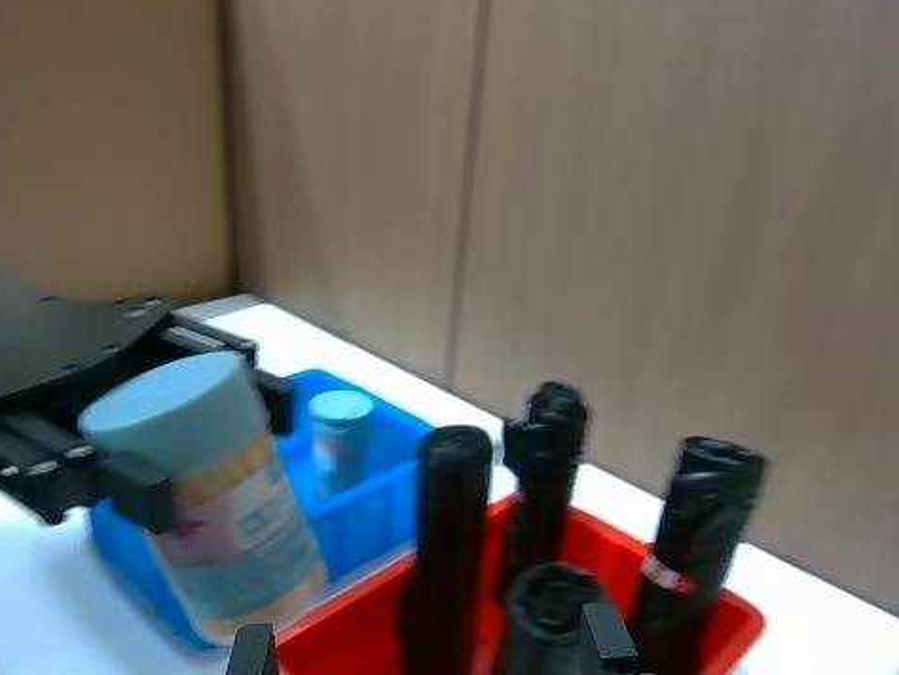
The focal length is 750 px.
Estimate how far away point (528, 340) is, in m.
0.701
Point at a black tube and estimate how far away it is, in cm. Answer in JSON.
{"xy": [439, 602], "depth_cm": 41.3}
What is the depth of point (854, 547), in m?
0.543
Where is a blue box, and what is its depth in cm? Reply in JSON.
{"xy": [363, 524], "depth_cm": 51.8}
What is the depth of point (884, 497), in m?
0.518
